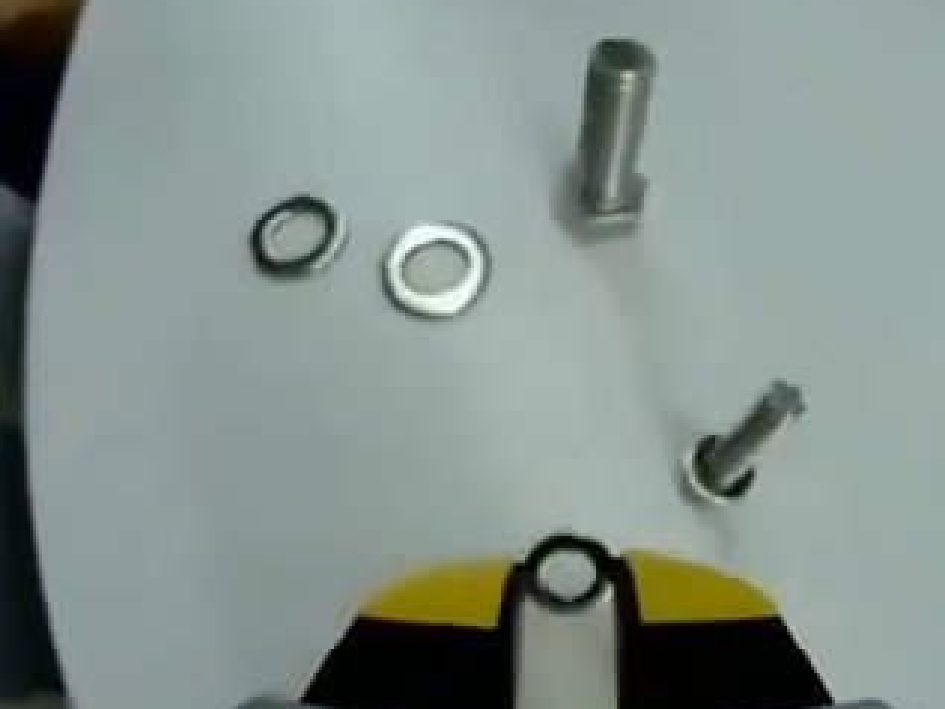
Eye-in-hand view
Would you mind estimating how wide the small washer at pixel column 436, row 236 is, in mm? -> 34
